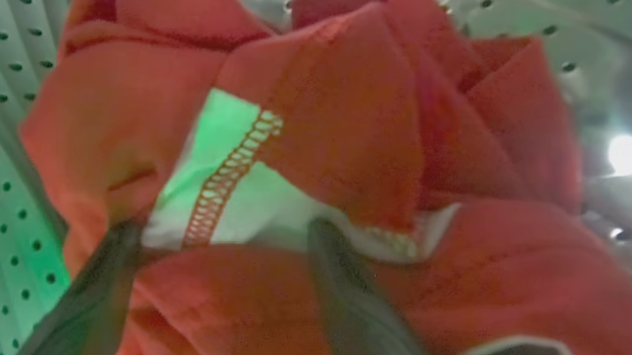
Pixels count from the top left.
Of the point at <28, 231> and the point at <608, 233>, is the latter farther from the camera? Answer: Yep
Of the point at <11, 159> and the point at <581, 73>, is the latter farther from the camera? Answer: Yep
What is the true 3D distance from the point at <620, 204> to the point at <536, 5>? Answer: 10.3 cm
Depth estimate for the point at <620, 204>, please. Answer: 22.5 cm
Tell me how far into the scene the point at <2, 33> sits, measured from the camera. Answer: 21.7 cm
Let me know the depth of the point at <536, 5>. Answer: 24.1 cm
What distance separates the point at <2, 33> from the point at <28, 231>? Answer: 11.7 cm
